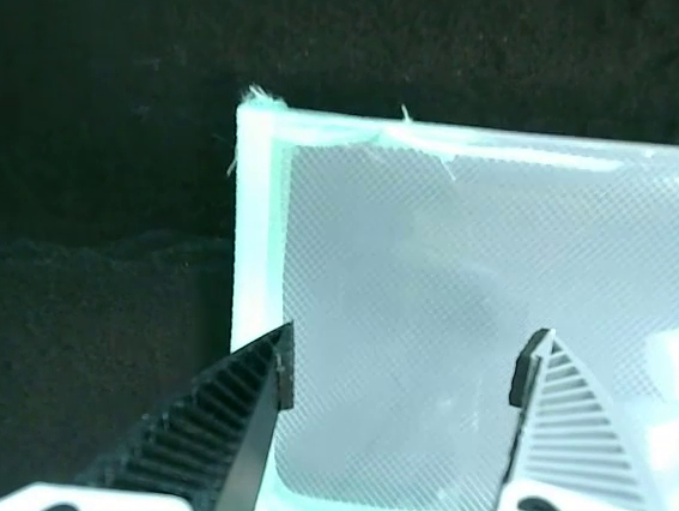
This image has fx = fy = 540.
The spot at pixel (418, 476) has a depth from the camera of 7.0 inches.
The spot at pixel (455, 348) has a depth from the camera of 6.8 inches.
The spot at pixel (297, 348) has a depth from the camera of 6.9 inches.
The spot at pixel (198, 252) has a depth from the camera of 6.7 inches.
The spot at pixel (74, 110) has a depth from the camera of 6.5 inches.
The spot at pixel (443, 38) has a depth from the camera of 6.3 inches.
